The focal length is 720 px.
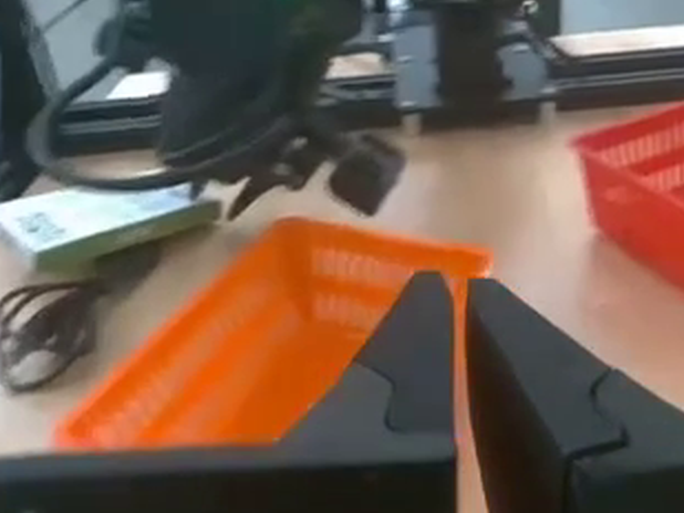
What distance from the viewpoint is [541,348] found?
7.8cm

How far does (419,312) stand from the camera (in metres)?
0.087

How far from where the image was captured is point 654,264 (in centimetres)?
37.5

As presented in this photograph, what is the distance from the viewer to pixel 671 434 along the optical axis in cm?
6.1

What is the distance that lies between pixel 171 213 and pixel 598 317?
25.0 centimetres

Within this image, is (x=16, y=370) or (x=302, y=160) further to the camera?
(x=302, y=160)

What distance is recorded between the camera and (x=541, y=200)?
1.504ft

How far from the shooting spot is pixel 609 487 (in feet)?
0.185

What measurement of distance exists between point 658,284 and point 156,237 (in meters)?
0.299

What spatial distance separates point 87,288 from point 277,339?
11.9cm

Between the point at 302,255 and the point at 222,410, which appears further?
the point at 302,255

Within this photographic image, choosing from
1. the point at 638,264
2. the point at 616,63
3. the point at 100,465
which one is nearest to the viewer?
the point at 100,465

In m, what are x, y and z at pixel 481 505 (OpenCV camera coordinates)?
(0.007, 0.012, 0.036)

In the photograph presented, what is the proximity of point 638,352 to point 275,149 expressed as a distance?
195 millimetres

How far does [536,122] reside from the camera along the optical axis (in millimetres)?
557

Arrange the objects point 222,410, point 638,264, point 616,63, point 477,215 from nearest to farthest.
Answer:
1. point 222,410
2. point 638,264
3. point 477,215
4. point 616,63

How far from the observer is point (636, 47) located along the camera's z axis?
2.109ft

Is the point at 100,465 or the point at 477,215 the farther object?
the point at 477,215

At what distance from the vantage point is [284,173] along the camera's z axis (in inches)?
16.20

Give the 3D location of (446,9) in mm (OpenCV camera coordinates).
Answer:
(80, -190, 536)

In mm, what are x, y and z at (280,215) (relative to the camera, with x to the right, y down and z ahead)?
(-40, -28, 483)

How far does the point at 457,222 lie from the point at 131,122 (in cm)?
29.8

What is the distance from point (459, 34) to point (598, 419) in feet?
1.705
